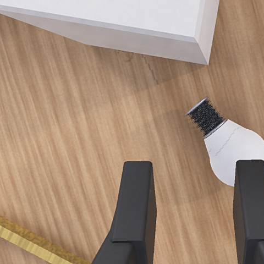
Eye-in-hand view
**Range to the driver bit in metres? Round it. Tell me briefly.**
Its depth is about 0.18 m.

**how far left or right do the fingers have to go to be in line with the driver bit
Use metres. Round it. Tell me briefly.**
0.07 m left, roughly.

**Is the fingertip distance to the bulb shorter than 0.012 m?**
nope

